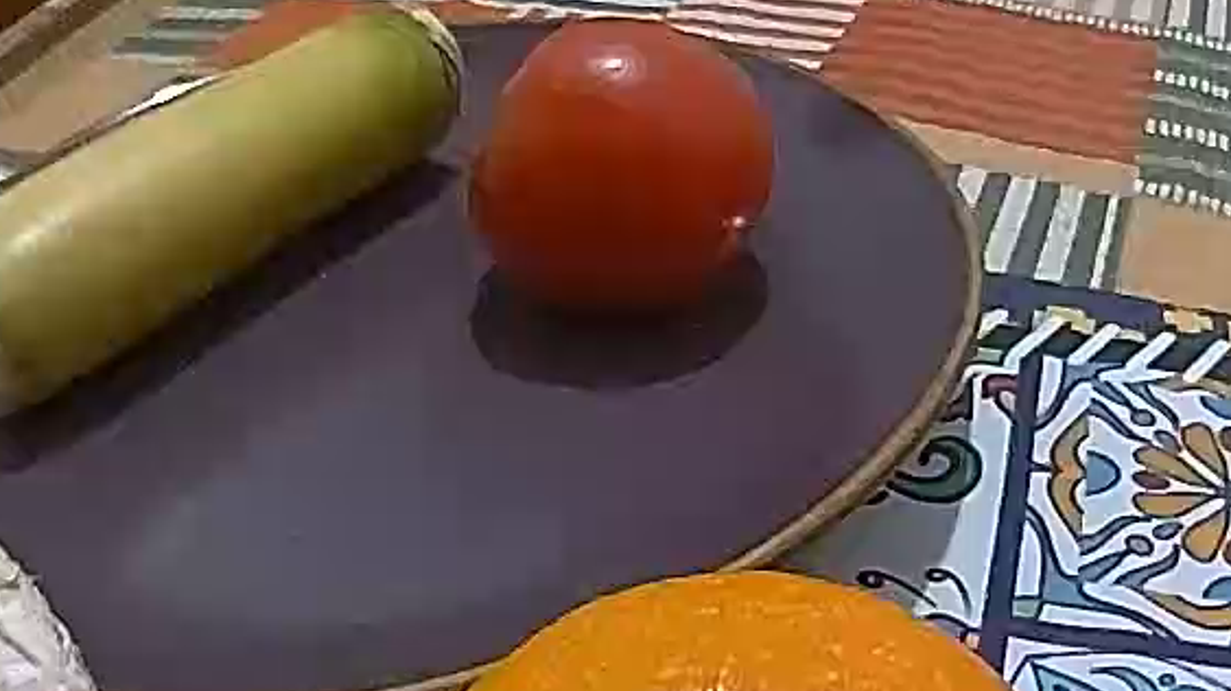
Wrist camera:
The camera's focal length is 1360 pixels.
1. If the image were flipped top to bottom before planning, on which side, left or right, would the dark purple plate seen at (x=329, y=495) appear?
left
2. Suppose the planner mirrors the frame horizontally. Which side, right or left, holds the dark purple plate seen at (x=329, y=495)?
right
